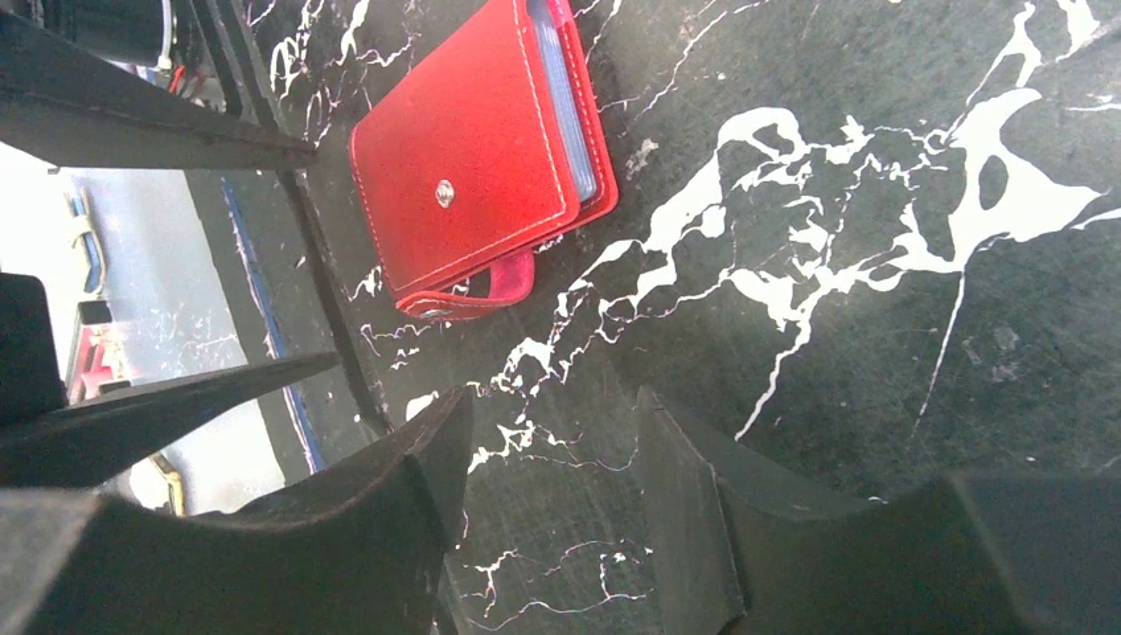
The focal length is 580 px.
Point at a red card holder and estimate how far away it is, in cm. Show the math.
Location: (464, 181)
Edges: (447, 40), (520, 299)
Span in the image = √((520 − 447)² + (299 − 40)²) = 269 px
Actual span ≈ 8.5 cm
Distance = focal length × actual span / span in the image = 580 × 8.5 / 269 = 18.3 cm
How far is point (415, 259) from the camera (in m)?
0.21
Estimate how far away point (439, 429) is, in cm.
10.7
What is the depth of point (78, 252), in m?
0.68
